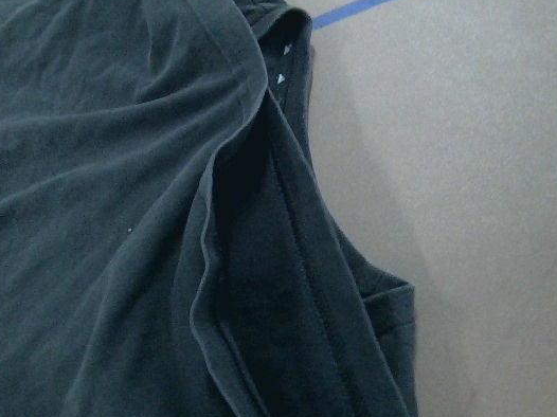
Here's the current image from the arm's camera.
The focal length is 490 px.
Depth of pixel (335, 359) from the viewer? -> 211 millimeters
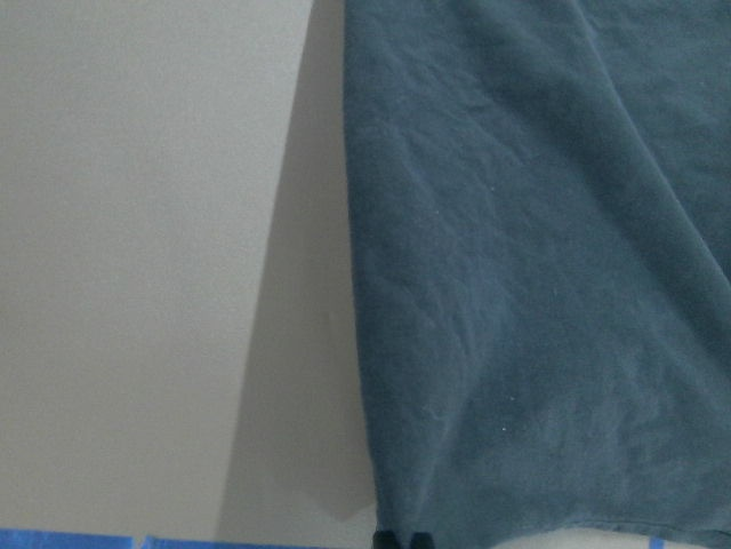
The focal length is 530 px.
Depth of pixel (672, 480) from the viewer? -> 243 millimeters
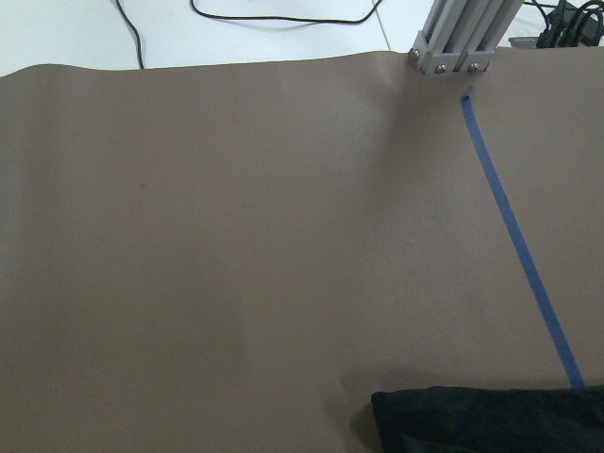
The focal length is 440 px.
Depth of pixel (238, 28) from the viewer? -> 561 millimeters
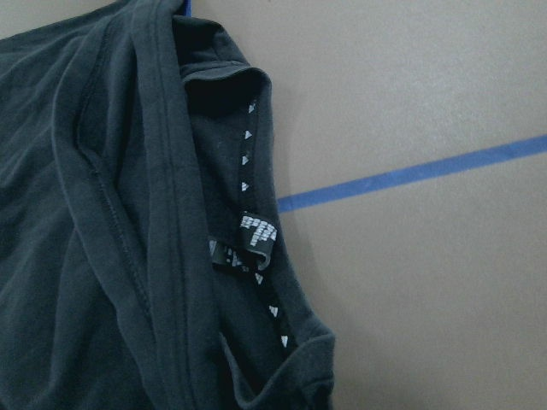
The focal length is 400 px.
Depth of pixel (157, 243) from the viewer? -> 205 millimeters
